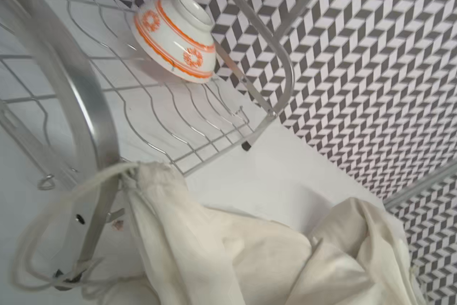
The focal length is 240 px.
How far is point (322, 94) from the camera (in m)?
0.583
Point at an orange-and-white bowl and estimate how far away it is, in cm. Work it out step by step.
Location: (173, 25)
Edges: (157, 62), (204, 10)
Size in pixels = sqrt((204 - 157)**2 + (62 - 10)**2) = 70 px
True size ~ 9.2 cm
Distance = focal length * true size / size in pixels = 240 * 9.2 / 70 = 31.5 cm
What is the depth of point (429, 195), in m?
0.818
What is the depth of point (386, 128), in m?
0.660
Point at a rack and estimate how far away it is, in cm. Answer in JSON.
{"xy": [34, 40], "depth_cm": 9.0}
